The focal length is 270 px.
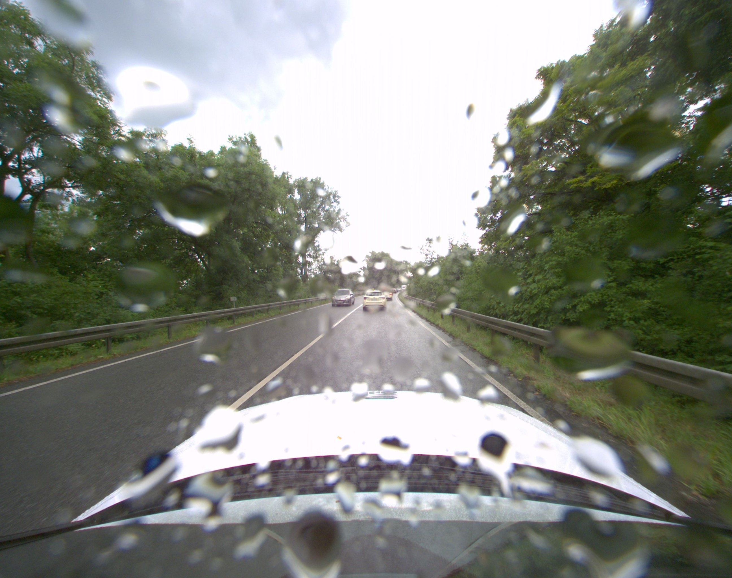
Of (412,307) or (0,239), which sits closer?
(0,239)

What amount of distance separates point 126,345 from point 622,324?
13310mm

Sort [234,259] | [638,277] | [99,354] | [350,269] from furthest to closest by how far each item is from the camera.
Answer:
[350,269] → [234,259] → [99,354] → [638,277]

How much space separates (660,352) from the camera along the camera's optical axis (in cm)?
515

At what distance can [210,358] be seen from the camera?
20.7ft

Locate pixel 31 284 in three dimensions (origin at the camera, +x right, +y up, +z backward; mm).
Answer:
(-9827, 86, -7917)

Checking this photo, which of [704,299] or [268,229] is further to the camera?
[268,229]

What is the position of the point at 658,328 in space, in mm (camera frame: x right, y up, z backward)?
(5331, -763, -5086)

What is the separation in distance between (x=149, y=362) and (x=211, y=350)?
1.37 metres

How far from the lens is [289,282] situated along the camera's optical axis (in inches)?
1190

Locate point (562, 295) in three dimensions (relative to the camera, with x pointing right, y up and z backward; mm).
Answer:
(4520, -196, -6469)

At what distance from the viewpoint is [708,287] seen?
188 inches

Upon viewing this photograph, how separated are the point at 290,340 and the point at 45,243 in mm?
10487

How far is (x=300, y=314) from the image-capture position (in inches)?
681

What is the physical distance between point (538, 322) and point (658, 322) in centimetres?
226

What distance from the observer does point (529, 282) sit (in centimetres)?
873

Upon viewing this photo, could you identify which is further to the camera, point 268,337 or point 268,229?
point 268,229

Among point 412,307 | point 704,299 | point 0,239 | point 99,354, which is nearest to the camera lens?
point 704,299

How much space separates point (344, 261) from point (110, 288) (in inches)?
2057

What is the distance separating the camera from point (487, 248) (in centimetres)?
1435

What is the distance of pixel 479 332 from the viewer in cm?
918

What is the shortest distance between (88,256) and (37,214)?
233cm

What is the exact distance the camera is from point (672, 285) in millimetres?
4948
